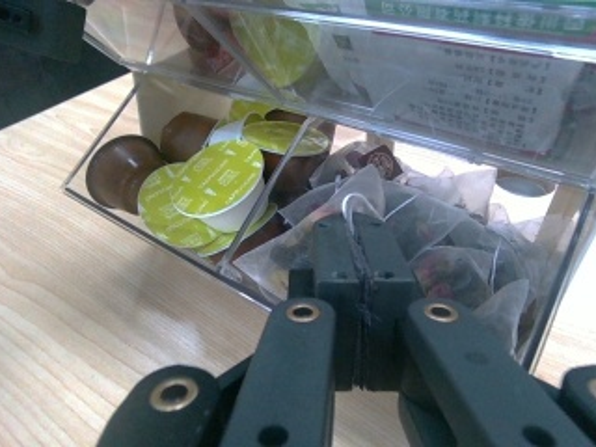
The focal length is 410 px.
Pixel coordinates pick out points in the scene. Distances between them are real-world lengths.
Going straight from pixel column 263, row 319 to pixel column 352, row 45 covers 0.176 m.
The distance between the lens and pixel column 542, row 325 is 0.132 m.
The real-world distance between pixel column 13, row 263 and pixel column 8, row 237 is approximately 0.036 m.
Compared with pixel column 263, row 319, pixel column 8, row 237 is farther from the lens by 0.081 m.
